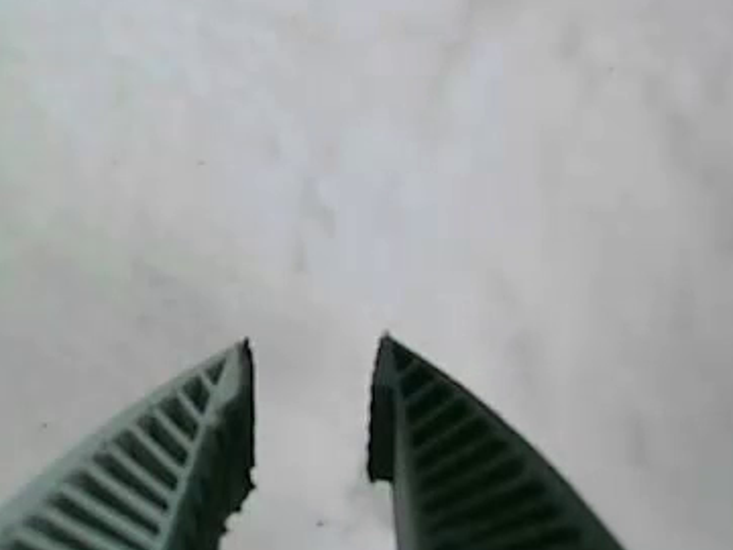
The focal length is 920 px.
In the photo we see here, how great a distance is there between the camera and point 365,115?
0.610 ft

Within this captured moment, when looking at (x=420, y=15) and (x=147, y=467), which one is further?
(x=420, y=15)

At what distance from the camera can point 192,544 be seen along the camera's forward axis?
3.81 inches

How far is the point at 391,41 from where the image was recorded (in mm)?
187

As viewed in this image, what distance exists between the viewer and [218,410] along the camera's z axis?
0.366ft

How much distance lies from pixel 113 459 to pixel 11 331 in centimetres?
9.7

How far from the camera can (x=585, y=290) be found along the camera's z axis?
0.588 ft

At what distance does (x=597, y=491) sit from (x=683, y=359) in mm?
29

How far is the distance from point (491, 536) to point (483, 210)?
9.3 centimetres

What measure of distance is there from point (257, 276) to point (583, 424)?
0.224 feet

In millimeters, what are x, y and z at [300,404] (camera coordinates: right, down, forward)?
(-13, 25, 181)

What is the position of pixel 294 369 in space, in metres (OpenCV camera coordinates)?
(-0.014, 0.019, 0.182)

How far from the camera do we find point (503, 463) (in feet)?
0.356

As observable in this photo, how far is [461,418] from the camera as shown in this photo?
11.7cm

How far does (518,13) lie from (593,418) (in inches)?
3.18

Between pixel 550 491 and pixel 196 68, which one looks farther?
pixel 196 68

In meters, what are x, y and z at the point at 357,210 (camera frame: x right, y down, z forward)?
(-0.002, -0.013, 0.184)

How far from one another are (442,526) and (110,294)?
0.107m

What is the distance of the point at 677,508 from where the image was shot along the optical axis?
0.174m

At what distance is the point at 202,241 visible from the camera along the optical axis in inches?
7.32

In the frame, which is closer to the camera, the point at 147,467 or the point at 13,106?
the point at 147,467
